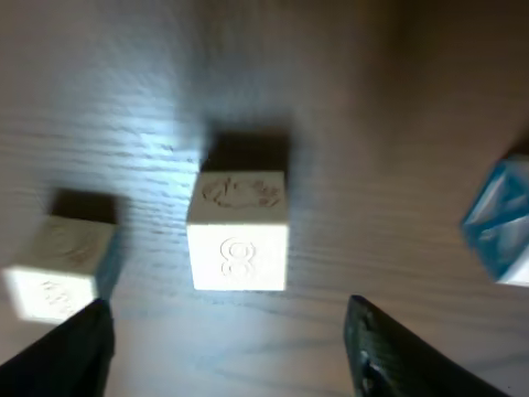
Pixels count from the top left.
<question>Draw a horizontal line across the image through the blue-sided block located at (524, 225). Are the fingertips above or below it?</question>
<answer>Below</answer>
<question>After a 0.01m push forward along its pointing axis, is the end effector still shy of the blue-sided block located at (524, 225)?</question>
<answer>Yep</answer>
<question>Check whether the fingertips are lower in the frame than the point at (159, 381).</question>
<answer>Nope</answer>
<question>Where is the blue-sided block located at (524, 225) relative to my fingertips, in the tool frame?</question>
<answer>Right 89mm, up 20mm, forward 21mm</answer>
